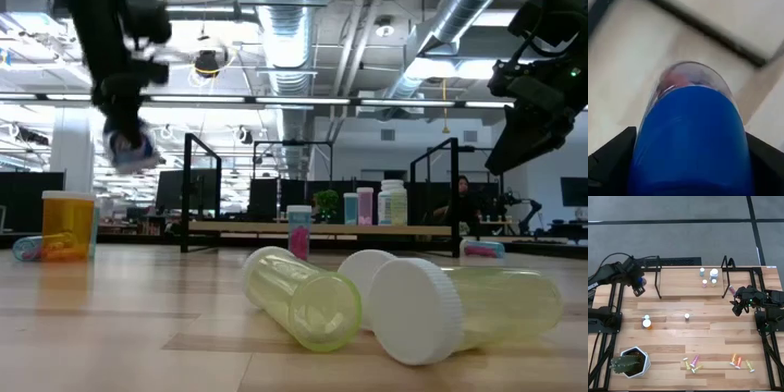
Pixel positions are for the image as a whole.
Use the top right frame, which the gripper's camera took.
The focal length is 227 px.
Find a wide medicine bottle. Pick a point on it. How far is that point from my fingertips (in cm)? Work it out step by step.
Where the fingertips would meet: pixel (676, 136), depth: about 11.0 cm
Wide medicine bottle: pixel (690, 143), depth: about 7.1 cm
Ahead = object depth - fingertip depth = 7.1 - 11.0 = -3.9 cm
Right of the fingertips: about 0.1 cm
Down from the fingertips: about -0.5 cm
Distance = sqrt(ahead^2 + right^2 + down^2) = sqrt((-3.9)^2 + 0.1^2 + (-0.5)^2) = 3.9 cm
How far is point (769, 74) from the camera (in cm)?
26.5
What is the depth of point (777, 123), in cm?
26.0
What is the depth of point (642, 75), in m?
0.297
